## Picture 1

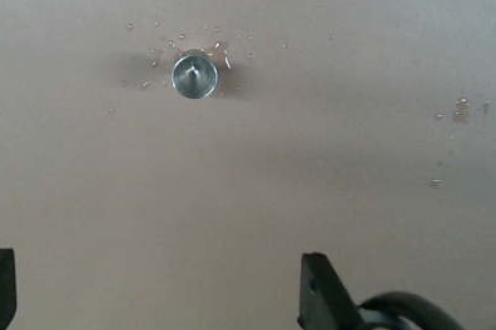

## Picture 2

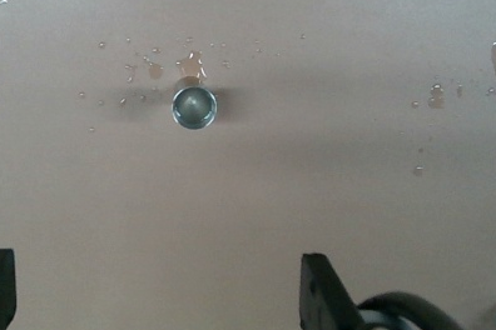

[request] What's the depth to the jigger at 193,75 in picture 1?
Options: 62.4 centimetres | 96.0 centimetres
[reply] 62.4 centimetres
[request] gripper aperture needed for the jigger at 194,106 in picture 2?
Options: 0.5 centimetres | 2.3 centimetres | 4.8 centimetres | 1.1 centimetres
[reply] 4.8 centimetres
